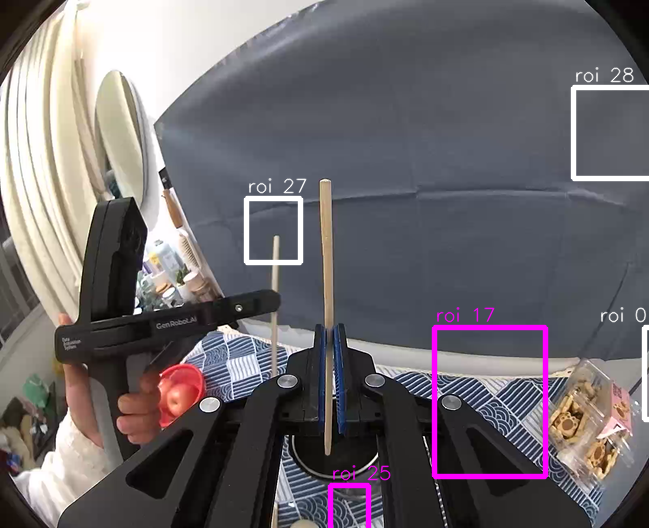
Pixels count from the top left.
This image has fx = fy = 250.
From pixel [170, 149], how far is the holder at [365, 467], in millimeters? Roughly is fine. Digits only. 704
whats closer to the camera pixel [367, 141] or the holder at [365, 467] holder at [365, 467]
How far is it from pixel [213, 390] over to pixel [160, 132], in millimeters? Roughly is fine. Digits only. 649
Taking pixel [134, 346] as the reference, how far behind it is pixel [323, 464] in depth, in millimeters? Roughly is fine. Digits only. 88
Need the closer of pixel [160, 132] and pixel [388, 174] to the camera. pixel [388, 174]
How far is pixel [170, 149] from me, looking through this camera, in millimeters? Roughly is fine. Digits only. 478
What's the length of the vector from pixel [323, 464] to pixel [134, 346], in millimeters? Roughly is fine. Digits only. 205
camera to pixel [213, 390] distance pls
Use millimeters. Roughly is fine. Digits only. 490
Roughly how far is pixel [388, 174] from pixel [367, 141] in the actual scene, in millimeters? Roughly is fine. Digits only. 52
